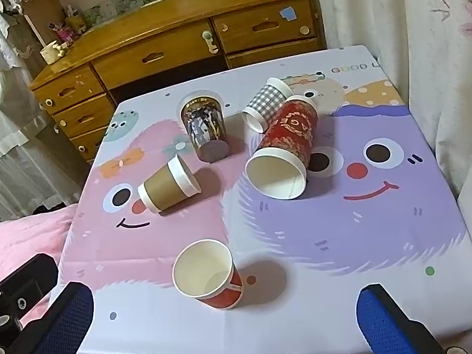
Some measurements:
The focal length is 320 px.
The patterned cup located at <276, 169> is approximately 8 cm in width.
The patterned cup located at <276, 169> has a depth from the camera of 47 cm.
